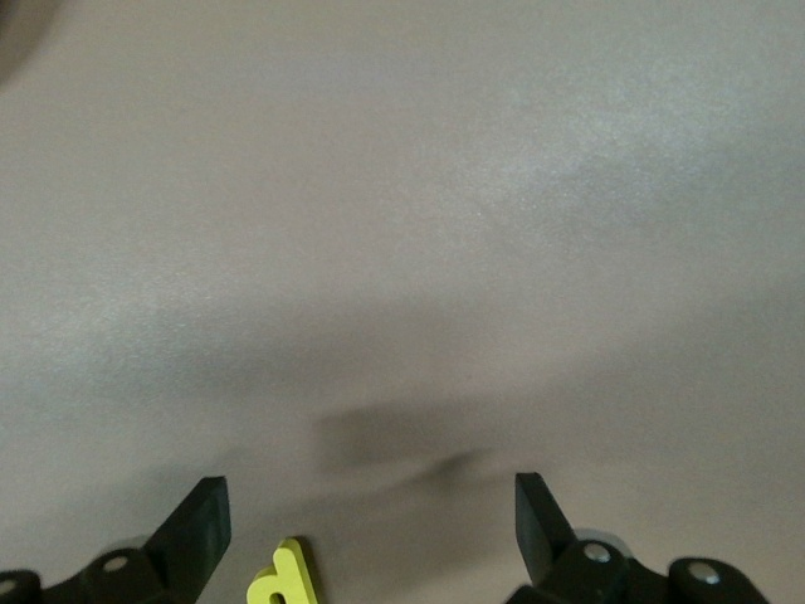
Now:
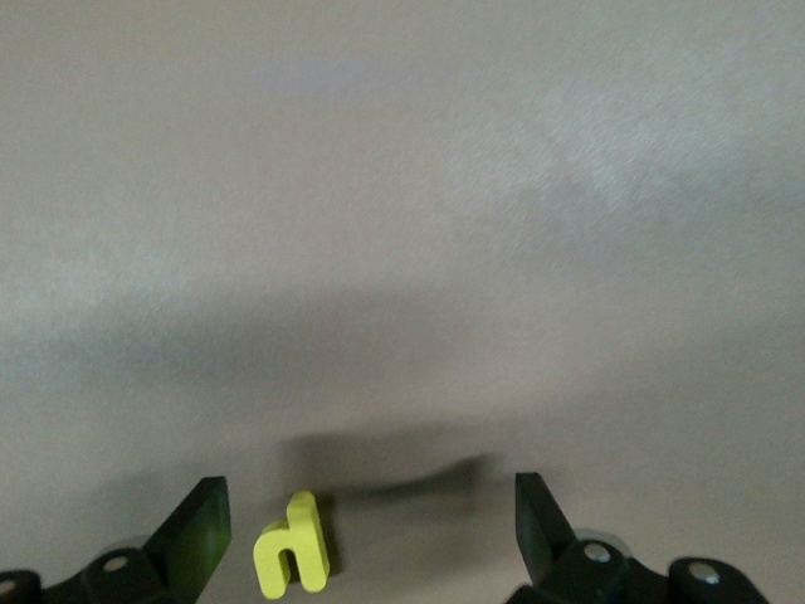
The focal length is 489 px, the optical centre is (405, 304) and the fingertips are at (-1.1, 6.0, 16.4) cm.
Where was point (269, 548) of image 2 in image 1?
[261, 592]
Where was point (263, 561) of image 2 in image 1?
out of view
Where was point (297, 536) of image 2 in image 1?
[285, 582]
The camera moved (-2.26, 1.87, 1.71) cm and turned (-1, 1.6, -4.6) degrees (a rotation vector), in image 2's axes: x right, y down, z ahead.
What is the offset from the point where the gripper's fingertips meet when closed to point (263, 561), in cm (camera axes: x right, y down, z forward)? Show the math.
Same point in image 1: out of view, so can't triangulate
Depth ≈ 16.6 cm
Right of the camera ≈ -4.9 cm
Down from the camera ≈ 8.9 cm
Offset = (right, down, depth) - fingertips = (-4.9, 8.9, 16.6) - (-1.1, 6.0, 16.4) = (-3.8, 2.9, 0.2) cm
If I closed now, would that point be between the fingertips? no
